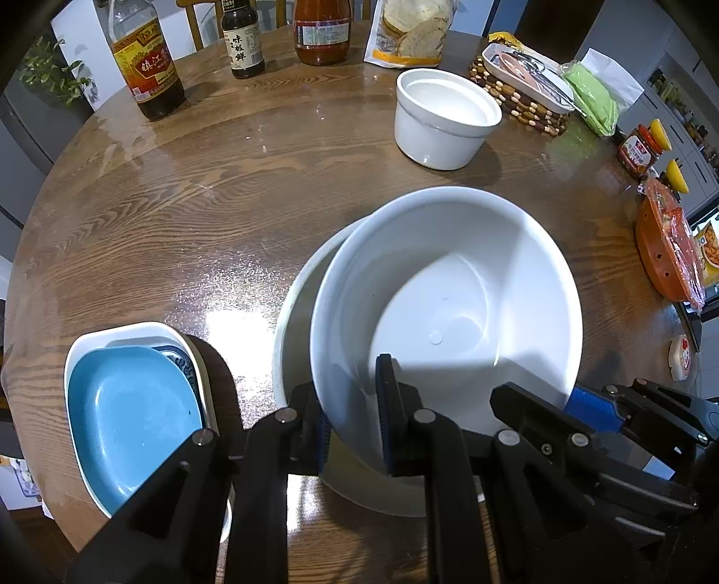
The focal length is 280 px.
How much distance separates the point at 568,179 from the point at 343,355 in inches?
12.62

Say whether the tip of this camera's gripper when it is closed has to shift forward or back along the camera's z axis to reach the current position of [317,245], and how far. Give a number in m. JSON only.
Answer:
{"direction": "forward", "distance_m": 0.051}

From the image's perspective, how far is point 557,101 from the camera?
23.3 centimetres

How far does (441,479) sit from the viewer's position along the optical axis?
52 mm

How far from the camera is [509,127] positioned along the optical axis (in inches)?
9.78

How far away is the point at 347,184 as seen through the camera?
0.20m

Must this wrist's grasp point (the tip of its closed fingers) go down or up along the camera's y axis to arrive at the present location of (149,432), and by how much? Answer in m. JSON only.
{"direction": "down", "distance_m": 0.057}

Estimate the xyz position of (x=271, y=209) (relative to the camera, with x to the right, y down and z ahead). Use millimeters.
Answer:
(-66, -62, 188)

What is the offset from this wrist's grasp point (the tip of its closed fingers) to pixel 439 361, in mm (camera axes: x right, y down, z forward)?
(40, 0, 1)

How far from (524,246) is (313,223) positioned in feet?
0.45

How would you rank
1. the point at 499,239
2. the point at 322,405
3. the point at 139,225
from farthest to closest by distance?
the point at 139,225 → the point at 499,239 → the point at 322,405

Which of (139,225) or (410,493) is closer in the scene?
(410,493)

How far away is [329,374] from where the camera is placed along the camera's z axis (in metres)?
0.09

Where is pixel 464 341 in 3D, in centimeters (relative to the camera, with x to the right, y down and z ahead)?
(5.3, 2.5, 13.4)

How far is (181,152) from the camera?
205 millimetres

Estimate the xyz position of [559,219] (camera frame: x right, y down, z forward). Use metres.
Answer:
(0.193, -0.072, 0.210)

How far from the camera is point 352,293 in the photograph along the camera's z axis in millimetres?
108

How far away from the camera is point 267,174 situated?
199 mm

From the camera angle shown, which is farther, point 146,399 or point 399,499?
point 146,399

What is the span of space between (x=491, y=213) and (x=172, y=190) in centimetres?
24.6

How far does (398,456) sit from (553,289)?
0.317 ft

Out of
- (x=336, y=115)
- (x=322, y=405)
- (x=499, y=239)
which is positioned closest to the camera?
(x=322, y=405)

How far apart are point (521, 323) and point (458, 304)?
3.6 centimetres

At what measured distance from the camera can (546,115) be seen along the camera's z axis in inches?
9.50

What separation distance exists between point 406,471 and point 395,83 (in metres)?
0.35

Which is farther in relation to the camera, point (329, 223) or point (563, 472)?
point (329, 223)

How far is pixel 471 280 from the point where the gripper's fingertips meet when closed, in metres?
0.07
